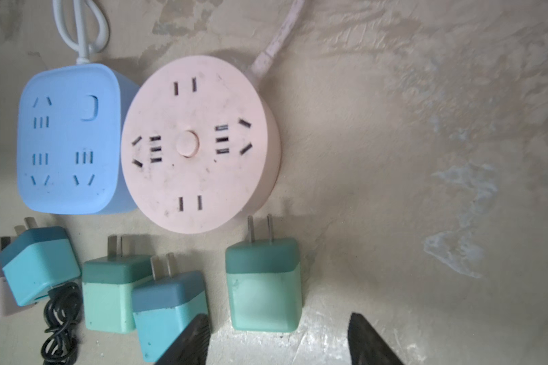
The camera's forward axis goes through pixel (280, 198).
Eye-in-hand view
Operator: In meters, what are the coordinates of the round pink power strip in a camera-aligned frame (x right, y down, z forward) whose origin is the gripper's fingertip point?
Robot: -0.045, -0.082, 0.040
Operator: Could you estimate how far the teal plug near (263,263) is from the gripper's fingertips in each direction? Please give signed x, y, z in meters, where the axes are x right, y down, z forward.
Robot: -0.008, -0.017, 0.034
